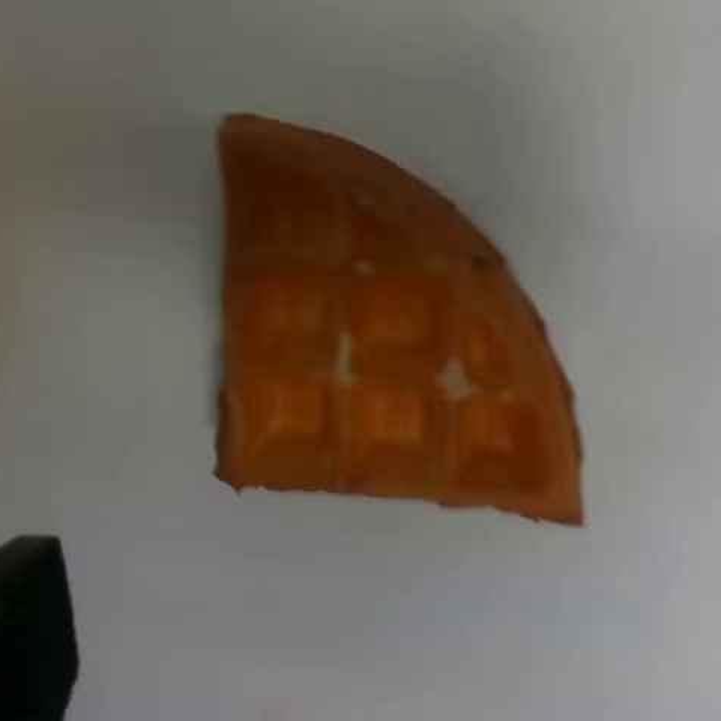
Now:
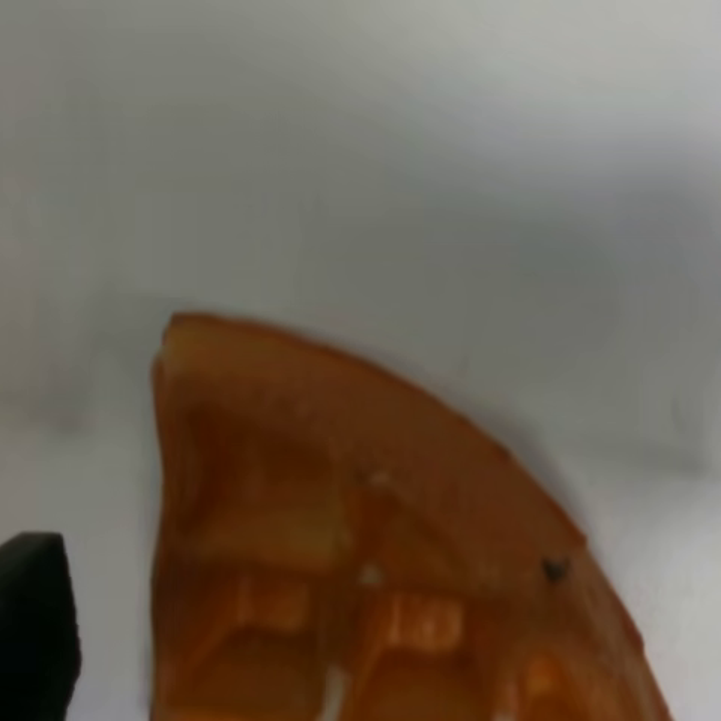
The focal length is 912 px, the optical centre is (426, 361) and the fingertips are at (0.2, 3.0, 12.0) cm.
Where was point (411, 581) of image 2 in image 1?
[389, 270]
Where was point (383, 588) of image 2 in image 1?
[372, 274]
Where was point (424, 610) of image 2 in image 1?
[399, 289]
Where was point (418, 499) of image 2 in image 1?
[390, 215]
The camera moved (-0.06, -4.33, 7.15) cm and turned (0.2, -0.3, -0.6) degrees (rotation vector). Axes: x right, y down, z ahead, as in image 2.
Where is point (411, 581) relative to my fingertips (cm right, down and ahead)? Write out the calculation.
Same point in image 1: (389, 270)
Lens distortion: small
With the camera's turn undone = (389, 270) rotated by (-0.2, 0.3, 0.6) degrees = (395, 273)
Parallax in y = 273 - 581 = -308 px
Pixels from centre = 273 - 361 = -88 px
Depth = (focal length * move down - pixels from centre * move ahead) / parallax = (912 * (-4.33) - (-88) * 7.15) / (-308) = (-3948.96 - (-629.2)) / (-308) = -3319.76 / (-308) = 10.8 cm
Right of the camera = (x - centre x) * depth / focal length = (411 - 426) * 10.8 / 912 = -0.2 cm
Down from the camera = (y - centre y) * depth / focal length = (581 - 361) * 10.8 / 912 = 2.6 cm
From the fingertips = (right, down, depth) - fingertips = (-0.2, 2.6, 10.8) - (0.2, 3.0, 12.0) = (-0.4, -0.4, -1.2) cm
If I closed now, would that point be between the fingertips? yes
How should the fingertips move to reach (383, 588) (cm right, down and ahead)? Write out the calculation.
Same point in image 1: (372, 274)
Lens distortion: small
With the camera's turn undone = (372, 274) rotated by (-0.2, 0.3, 0.6) degrees = (378, 277)
Parallax in y = 277 - 588 = -311 px
Pixels from centre = 277 - 361 = -84 px
Depth = (focal length * move down - pixels from centre * move ahead) / parallax = (912 * (-4.33) - (-84) * 7.15) / (-311) = (-3948.96 - (-600.6)) / (-311) = -3348.36 / (-311) = 10.8 cm
Right of the camera = (x - centre x) * depth / focal length = (383 - 426) * 10.8 / 912 = -0.5 cm
Down from the camera = (y - centre y) * depth / focal length = (588 - 361) * 10.8 / 912 = 2.7 cm
From the fingertips = (right, down, depth) - fingertips = (-0.5, 2.7, 10.8) - (0.2, 3.0, 12.0) = (-0.7, -0.3, -1.2) cm
If I closed now, would that point be between the fingertips? yes
